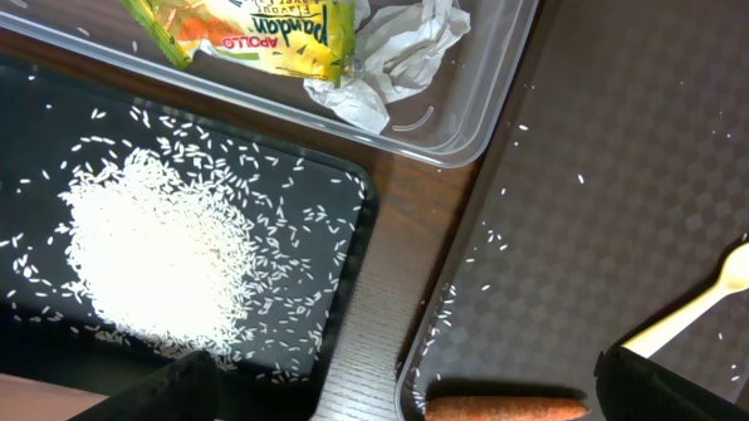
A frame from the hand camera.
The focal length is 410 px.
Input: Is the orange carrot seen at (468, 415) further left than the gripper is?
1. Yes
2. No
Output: 2
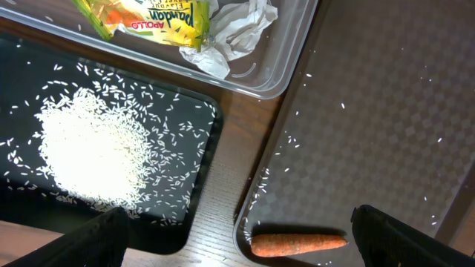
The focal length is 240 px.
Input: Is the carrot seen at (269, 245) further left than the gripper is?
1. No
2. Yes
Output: 1
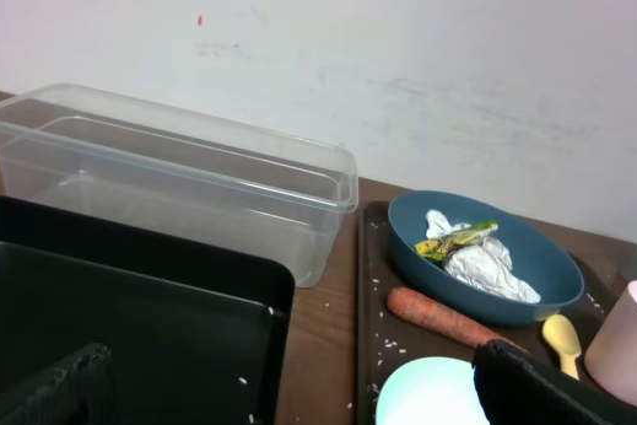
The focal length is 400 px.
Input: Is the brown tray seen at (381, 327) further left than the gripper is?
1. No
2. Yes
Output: 1
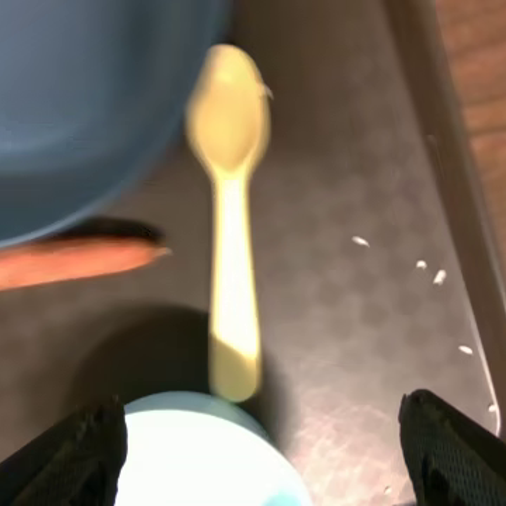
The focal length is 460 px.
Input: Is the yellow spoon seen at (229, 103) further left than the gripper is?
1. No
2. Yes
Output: 2
